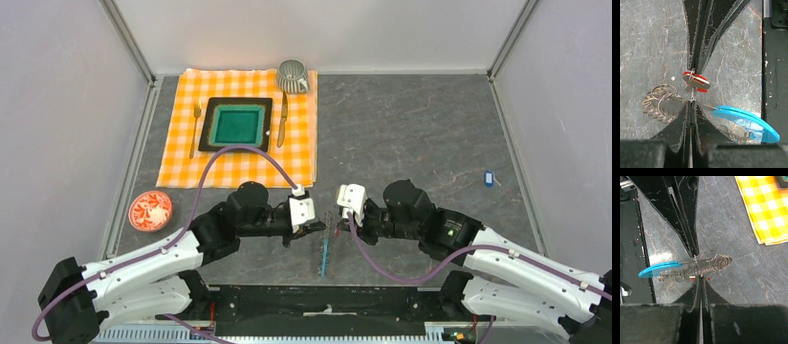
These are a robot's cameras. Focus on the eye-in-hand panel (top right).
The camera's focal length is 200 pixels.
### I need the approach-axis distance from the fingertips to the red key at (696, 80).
1.4 cm.

